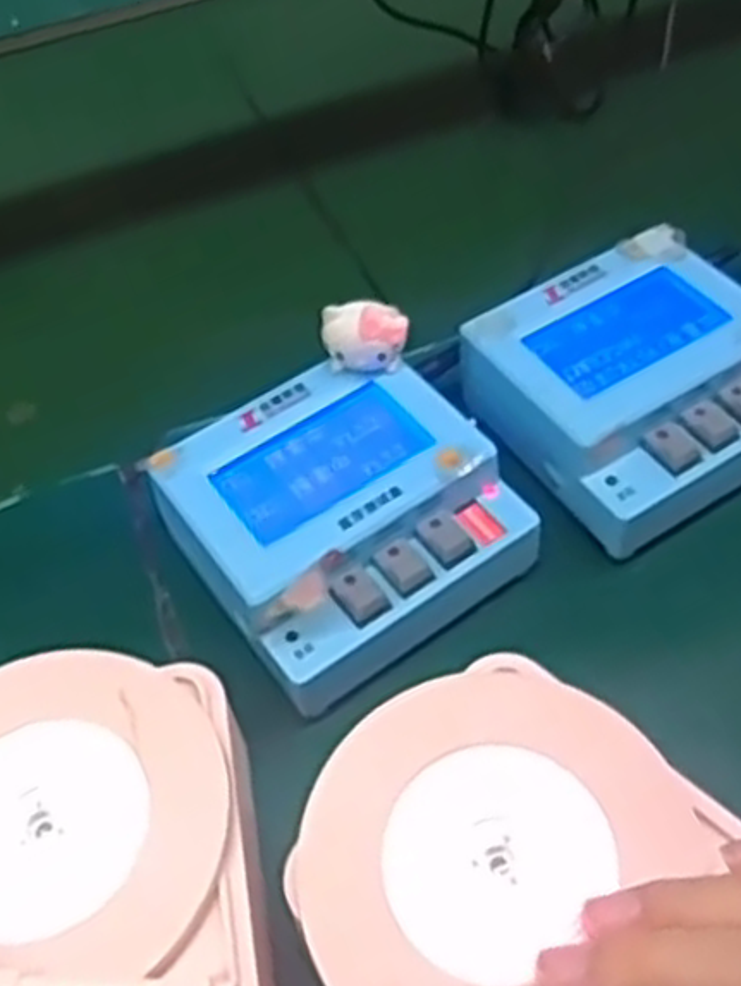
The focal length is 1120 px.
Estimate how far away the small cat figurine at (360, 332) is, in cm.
40.8
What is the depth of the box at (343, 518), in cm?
39.5
